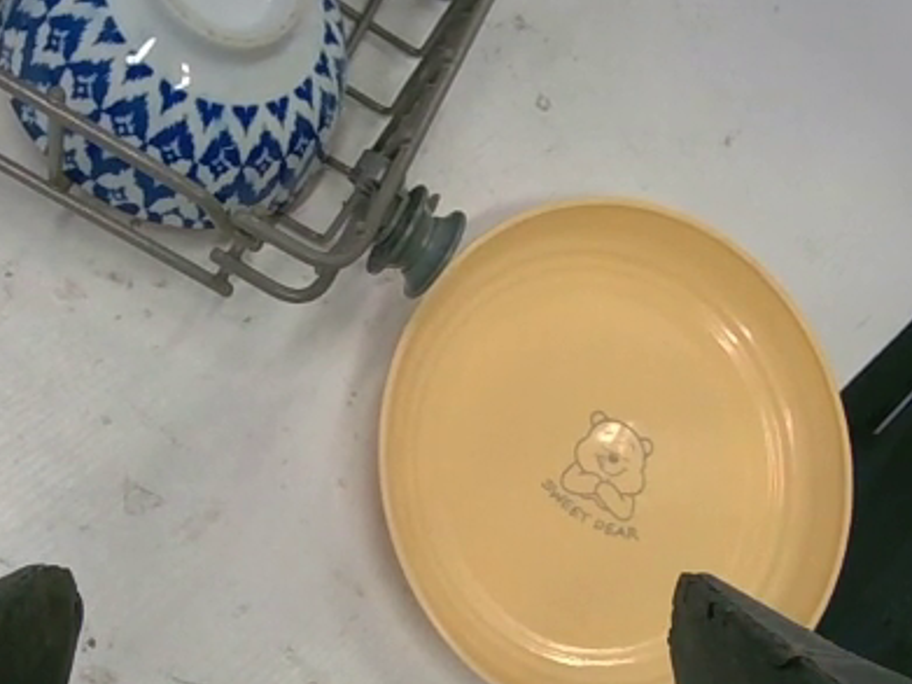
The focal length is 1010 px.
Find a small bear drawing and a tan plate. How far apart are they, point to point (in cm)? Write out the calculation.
Small bear drawing: at (605, 472), depth ≈ 39.4 cm
Tan plate: at (612, 409), depth ≈ 39.9 cm
Difference across the image ≈ 2.5 cm
Depth difference = 39.9 - 39.4 = 0.5 cm
Distance = √(difference across the image² + depth difference²) = √(2.5² + 0.5²) = 2.5 cm
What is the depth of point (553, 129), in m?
0.409
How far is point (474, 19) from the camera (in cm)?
31.3
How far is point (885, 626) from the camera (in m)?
0.436
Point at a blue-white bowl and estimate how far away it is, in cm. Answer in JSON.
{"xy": [166, 17], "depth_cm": 28.9}
